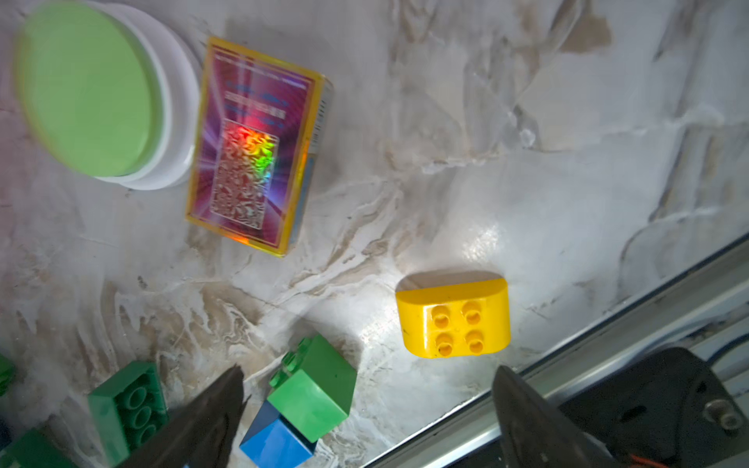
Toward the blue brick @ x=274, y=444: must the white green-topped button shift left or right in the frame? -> right
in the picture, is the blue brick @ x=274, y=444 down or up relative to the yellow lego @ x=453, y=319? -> down
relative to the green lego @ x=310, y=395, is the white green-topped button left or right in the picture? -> left
